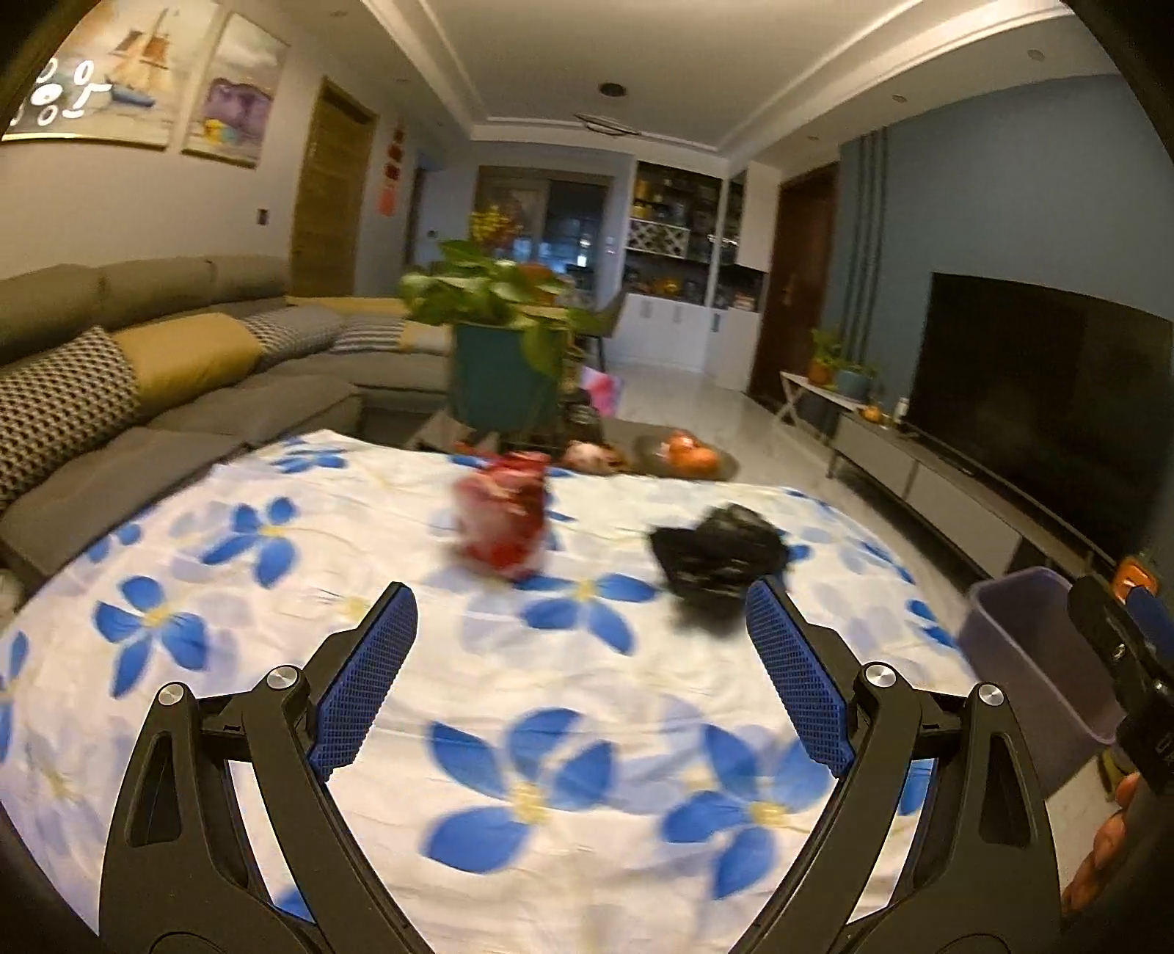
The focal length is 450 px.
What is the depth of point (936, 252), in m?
1.665
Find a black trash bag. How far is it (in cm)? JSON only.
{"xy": [711, 564], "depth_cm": 27.7}
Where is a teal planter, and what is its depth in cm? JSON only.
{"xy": [495, 389], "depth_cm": 59.8}
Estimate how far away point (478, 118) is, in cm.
354.0
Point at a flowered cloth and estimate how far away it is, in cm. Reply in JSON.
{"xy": [580, 766], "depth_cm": 17.9}
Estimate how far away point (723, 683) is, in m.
0.228
